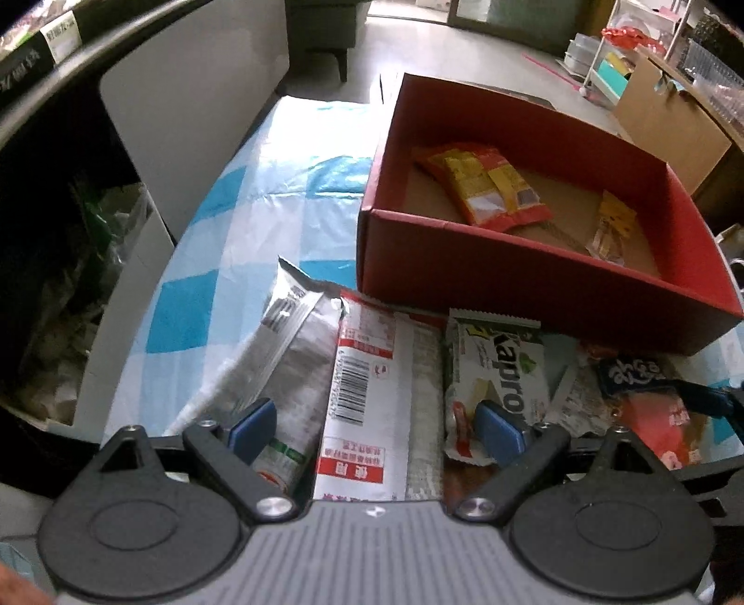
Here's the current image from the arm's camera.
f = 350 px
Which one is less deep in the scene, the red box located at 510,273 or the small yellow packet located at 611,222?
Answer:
red box
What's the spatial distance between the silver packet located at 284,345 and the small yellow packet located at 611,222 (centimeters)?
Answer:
28.7
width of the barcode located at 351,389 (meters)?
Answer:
0.012
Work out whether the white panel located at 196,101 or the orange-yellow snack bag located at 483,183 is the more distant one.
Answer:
white panel
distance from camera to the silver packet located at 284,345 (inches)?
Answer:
6.1
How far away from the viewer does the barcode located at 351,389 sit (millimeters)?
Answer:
150
